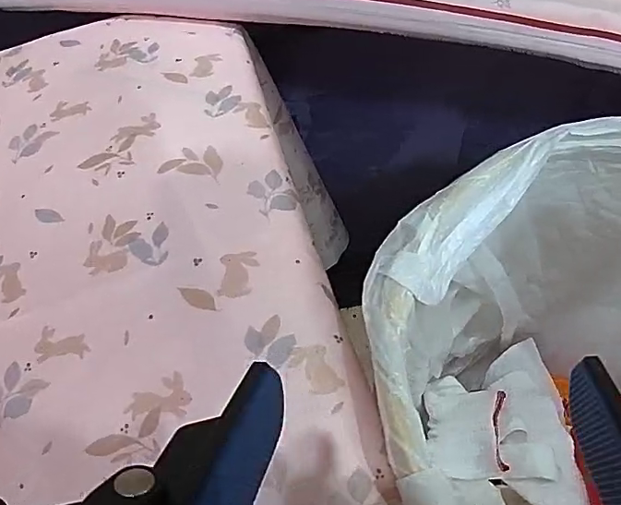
Which sits closer to the camera, the spot at (376, 384) or the spot at (101, 267), in this frame?
=> spot at (376, 384)
How far does the spot at (36, 270) lie from the point of view of this shot in inches? Number only.
=> 10.4
Determine whether the spot at (5, 330) is located at a distance greater than 4.8 inches from the camera. (yes/no)
=> yes
Need depth of the spot at (447, 417) from the camera. In inches, please. Number only.
=> 13.9
How far away from the viewer does the spot at (0, 73) sit in inches? Number only.
=> 13.8
How much distance separates the camera from the spot at (280, 193) in inches? Number only.
=> 11.3
Please compute the straight-line distance between the spot at (376, 384) and the spot at (5, 330). In inches, please. Number only.
=> 7.1
